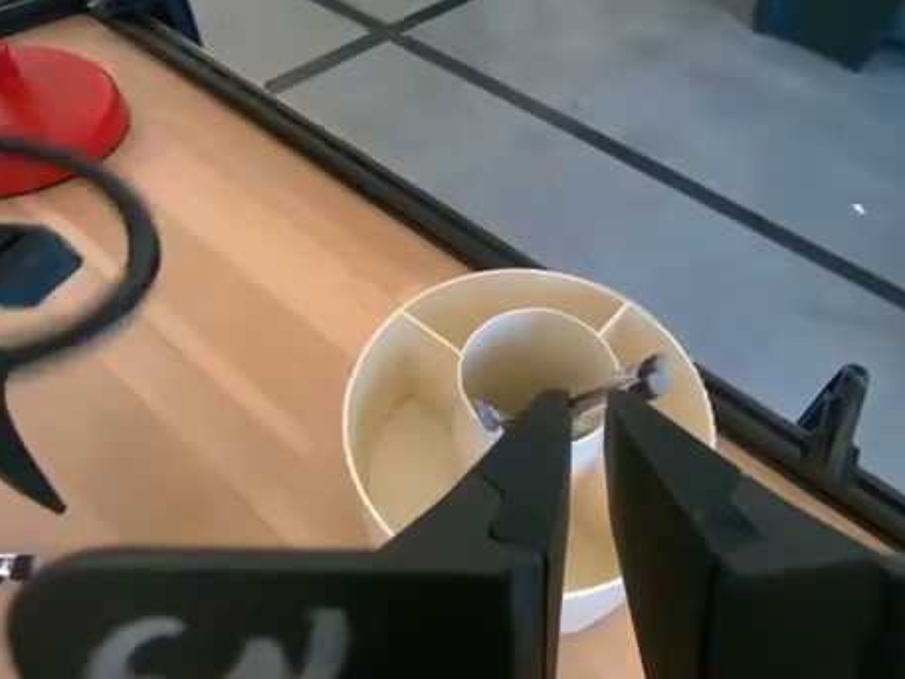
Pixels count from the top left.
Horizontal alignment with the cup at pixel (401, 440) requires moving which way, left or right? left
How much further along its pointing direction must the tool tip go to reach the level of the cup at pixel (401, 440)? 18.7 cm
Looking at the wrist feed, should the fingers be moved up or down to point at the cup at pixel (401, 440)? down
